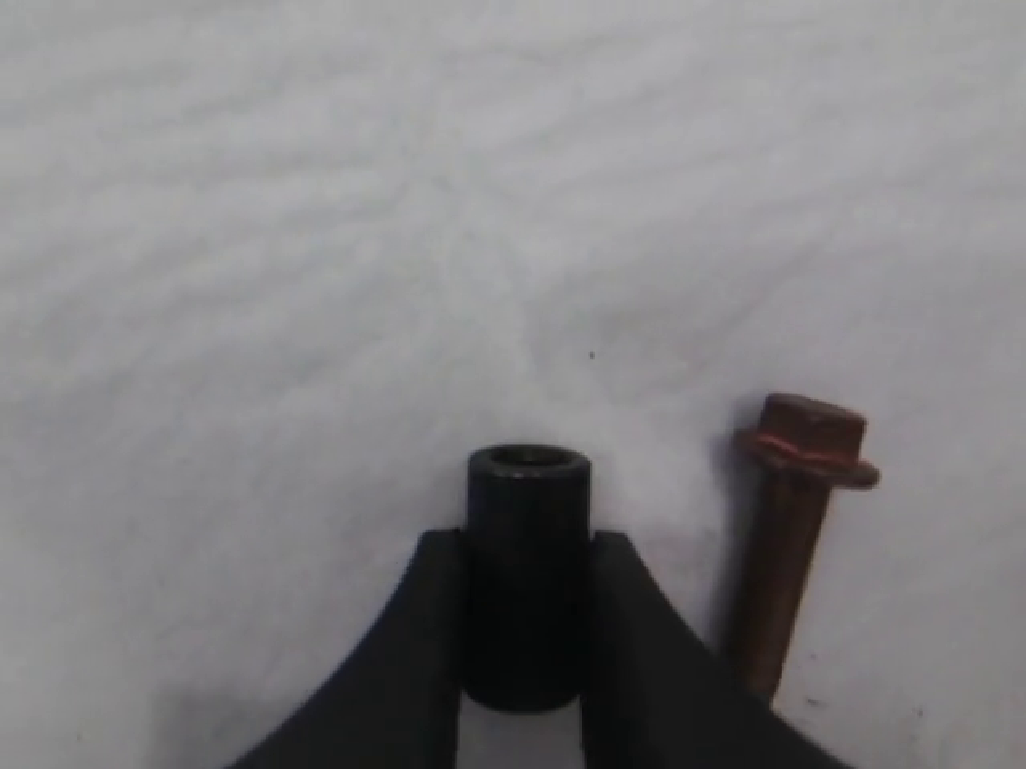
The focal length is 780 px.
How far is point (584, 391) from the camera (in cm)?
11.8
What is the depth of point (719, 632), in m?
0.125
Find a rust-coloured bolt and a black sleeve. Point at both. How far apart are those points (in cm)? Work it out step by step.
Rust-coloured bolt: pixel (794, 547), depth ~ 11.2 cm
Black sleeve: pixel (528, 579), depth ~ 10.1 cm
Difference in the image plane ~ 3.8 cm
Depth difference = 11.2 - 10.1 = 1.1 cm
Total distance = sqrt(difference in the image plane**2 + depth difference**2) = sqrt(3.8**2 + 1.1**2) = 4.0 cm
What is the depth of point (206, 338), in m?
0.112
